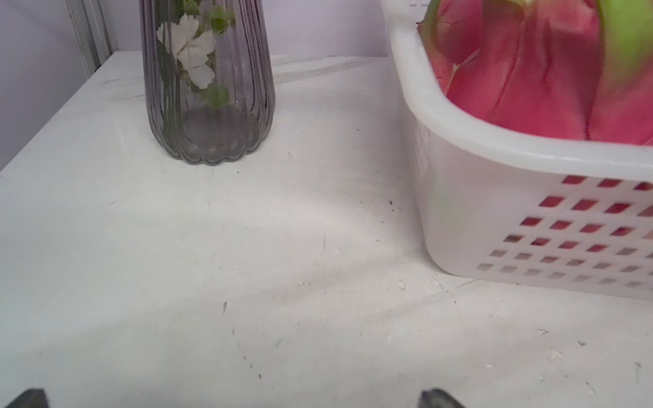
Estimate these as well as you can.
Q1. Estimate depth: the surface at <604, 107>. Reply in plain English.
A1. In this image, the depth of the surface at <604, 107> is roughly 16.2 centimeters.

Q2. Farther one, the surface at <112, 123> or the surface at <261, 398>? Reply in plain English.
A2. Checking the surface at <112, 123> against the surface at <261, 398>, the farther from the camera turns out to be the surface at <112, 123>.

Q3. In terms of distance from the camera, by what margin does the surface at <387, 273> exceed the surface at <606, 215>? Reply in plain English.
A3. From the camera, the surface at <387, 273> is more distant than the surface at <606, 215> by 5.1 centimeters.

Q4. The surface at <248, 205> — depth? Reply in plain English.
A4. The camera sees the surface at <248, 205> at a depth of 24.7 centimeters.

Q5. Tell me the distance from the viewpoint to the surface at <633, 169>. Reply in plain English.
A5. The depth of the surface at <633, 169> is 13.0 centimeters.

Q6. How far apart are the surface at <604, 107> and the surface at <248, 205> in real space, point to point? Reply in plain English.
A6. The Euclidean distance from the surface at <604, 107> to the surface at <248, 205> measures 17.6 centimeters.

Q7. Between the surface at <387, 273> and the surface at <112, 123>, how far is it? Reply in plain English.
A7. The distance separating the surface at <112, 123> and the surface at <387, 273> is roughly 25.9 centimeters.

